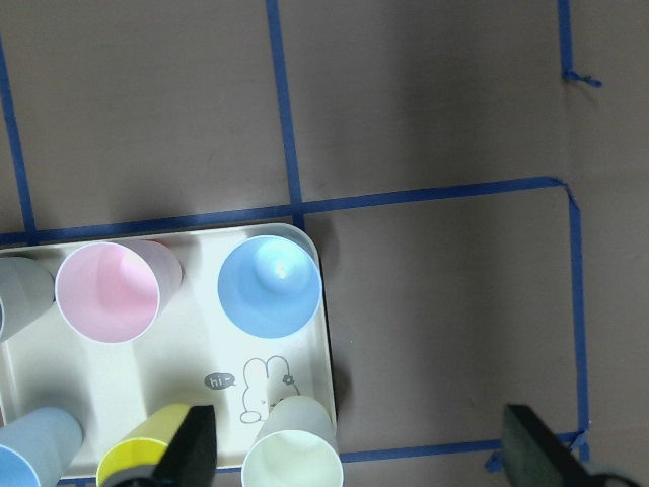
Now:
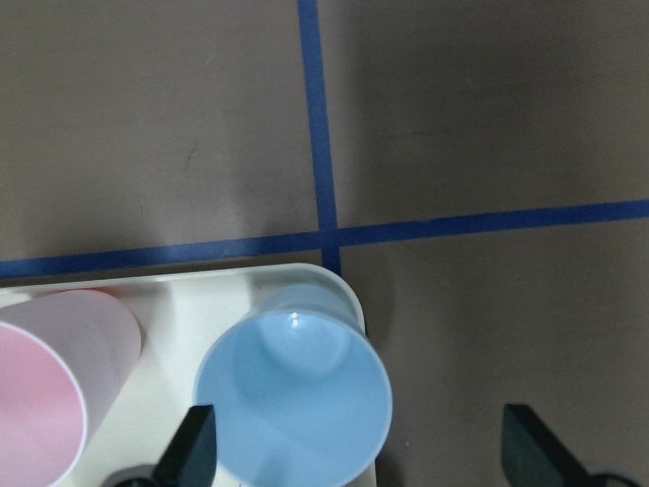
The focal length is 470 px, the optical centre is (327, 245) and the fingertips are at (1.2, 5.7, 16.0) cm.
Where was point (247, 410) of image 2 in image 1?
[247, 305]
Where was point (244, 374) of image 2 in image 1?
[245, 287]
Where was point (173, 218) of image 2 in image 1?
[201, 197]
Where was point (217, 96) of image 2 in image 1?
[226, 122]
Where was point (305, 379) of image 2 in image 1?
[282, 297]
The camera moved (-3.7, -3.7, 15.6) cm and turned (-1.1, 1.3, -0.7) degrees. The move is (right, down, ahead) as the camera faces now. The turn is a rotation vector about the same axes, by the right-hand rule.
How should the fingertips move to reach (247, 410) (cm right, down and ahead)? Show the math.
Same point in image 1: (247, 305)
Lens distortion: small
Without the rotation = (247, 305) rotated by (1.1, -1.3, 0.7) degrees = (236, 295)
Shift in y = 295 - 410 = -115 px
Pixels from centre = 295 - 245 = 50 px
Depth = (focal length * move down - pixels from centre * move ahead) / shift = (470 * (-3.7) - 50 * 15.6) / (-115) = (-1739 - 780) / (-115) = -2519 / (-115) = 21.9 cm
Right of the camera = (x - centre x) * depth / focal length = (247 - 327) * 21.9 / 470 = -3.7 cm
Down from the camera = (y - centre y) * depth / focal length = (410 - 245) * 21.9 / 470 = 7.7 cm
Offset = (right, down, depth) - fingertips = (-3.7, 7.7, 21.9) - (1.2, 5.7, 16.0) = (-4.9, 2.0, 5.9) cm
If I closed now, would that point be between the fingertips? no
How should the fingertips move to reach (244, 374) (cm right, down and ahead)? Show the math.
Same point in image 1: (245, 287)
Lens distortion: small
Without the rotation = (245, 287) rotated by (1.1, -1.3, 0.7) degrees = (234, 277)
Shift in y = 277 - 374 = -97 px
Pixels from centre = 277 - 245 = 32 px
Depth = (focal length * move down - pixels from centre * move ahead) / shift = (470 * (-3.7) - 32 * 15.6) / (-97) = (-1739 - 499.2) / (-97) = -2238.2 / (-97) = 23.1 cm
Right of the camera = (x - centre x) * depth / focal length = (244 - 327) * 23.1 / 470 = -4.1 cm
Down from the camera = (y - centre y) * depth / focal length = (374 - 245) * 23.1 / 470 = 6.3 cm
Offset = (right, down, depth) - fingertips = (-4.1, 6.3, 23.1) - (1.2, 5.7, 16.0) = (-5.3, 0.6, 7.1) cm
If I closed now, would that point be between the fingertips? no
